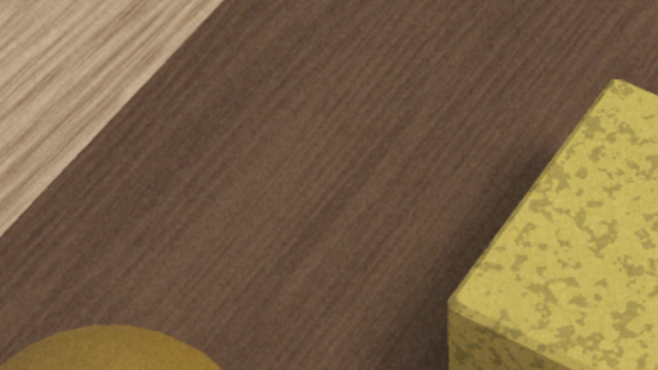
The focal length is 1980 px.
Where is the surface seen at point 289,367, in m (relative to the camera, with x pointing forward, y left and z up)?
(0.563, 0.011, -0.051)

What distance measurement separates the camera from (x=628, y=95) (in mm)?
567

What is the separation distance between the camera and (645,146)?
0.555 meters

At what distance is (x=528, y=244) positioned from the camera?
21.08 inches

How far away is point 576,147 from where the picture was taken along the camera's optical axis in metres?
0.556

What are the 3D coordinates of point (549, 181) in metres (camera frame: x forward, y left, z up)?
(0.549, -0.061, 0.001)

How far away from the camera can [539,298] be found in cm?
52.4

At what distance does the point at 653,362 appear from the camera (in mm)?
509

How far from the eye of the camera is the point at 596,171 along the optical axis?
55.0 centimetres

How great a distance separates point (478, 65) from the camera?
632 mm
